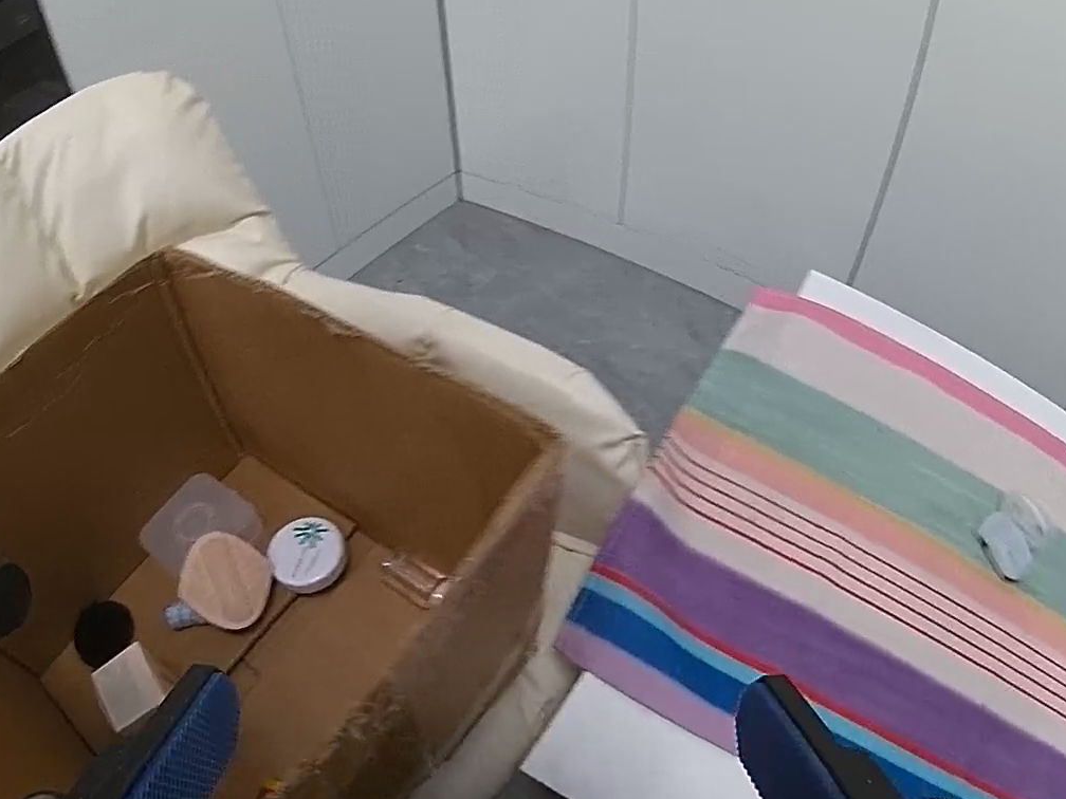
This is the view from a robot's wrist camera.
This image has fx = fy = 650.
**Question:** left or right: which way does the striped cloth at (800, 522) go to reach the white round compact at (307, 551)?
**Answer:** left

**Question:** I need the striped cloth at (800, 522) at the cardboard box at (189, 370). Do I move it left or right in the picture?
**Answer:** left

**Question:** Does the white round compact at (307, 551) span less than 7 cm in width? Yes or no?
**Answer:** yes

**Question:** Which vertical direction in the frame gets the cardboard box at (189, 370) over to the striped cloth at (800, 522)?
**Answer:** down

